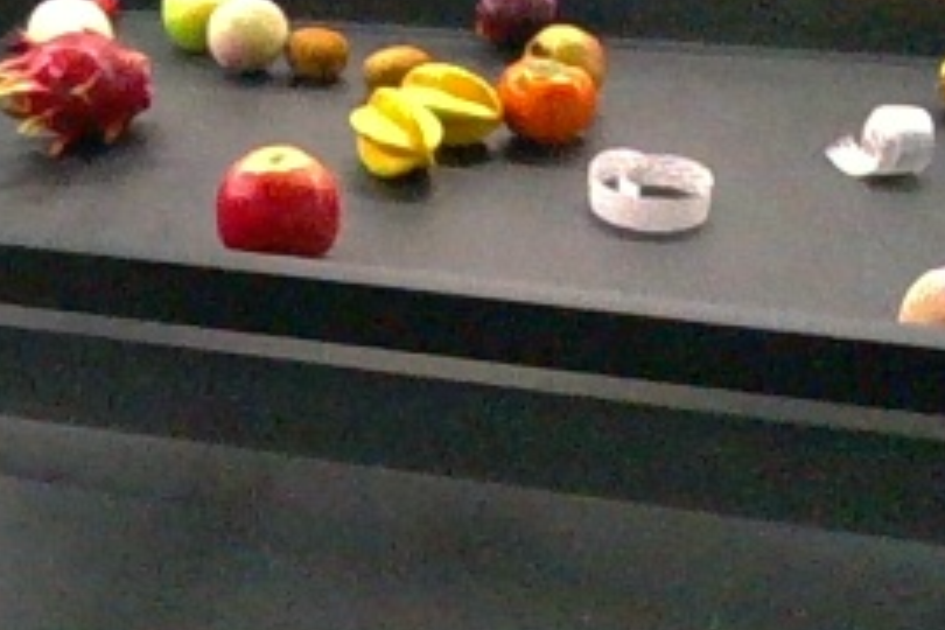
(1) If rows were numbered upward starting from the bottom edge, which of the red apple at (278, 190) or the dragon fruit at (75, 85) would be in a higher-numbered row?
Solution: the dragon fruit
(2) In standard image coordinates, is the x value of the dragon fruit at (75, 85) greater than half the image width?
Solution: no
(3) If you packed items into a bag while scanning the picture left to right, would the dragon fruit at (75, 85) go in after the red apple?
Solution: no
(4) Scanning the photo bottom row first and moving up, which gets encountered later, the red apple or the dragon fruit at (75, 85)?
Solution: the dragon fruit
